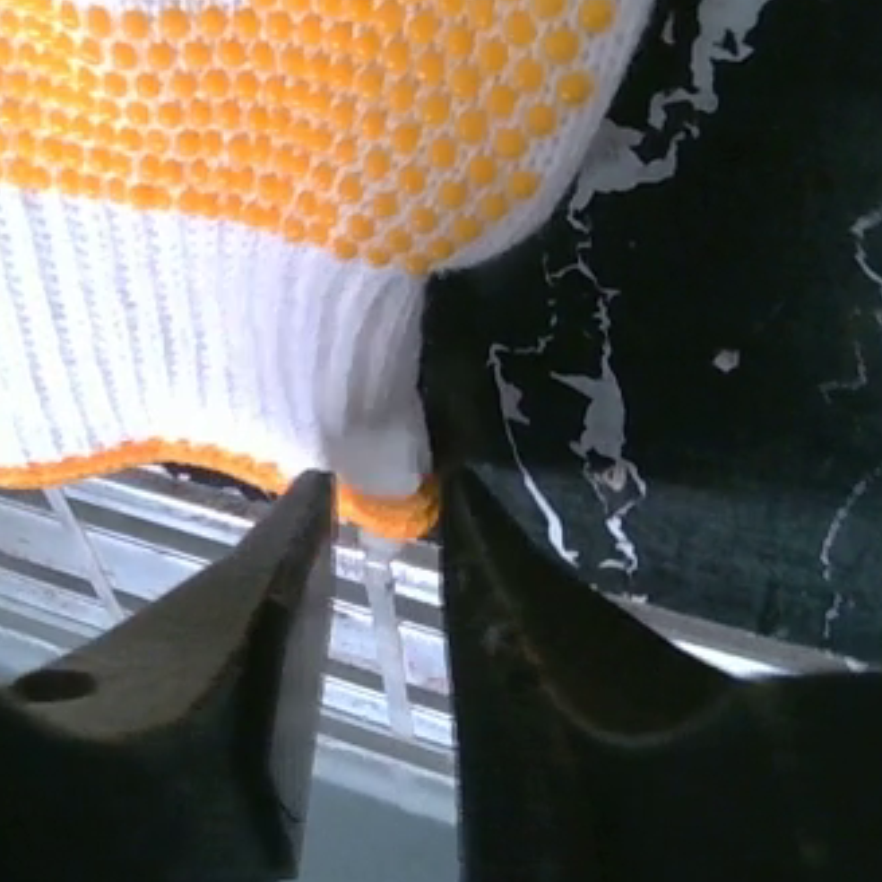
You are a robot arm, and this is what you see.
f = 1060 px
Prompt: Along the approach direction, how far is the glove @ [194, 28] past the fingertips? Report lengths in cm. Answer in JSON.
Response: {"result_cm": 1.7}

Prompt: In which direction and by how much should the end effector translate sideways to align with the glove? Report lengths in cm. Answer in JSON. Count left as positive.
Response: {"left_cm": 2.0}

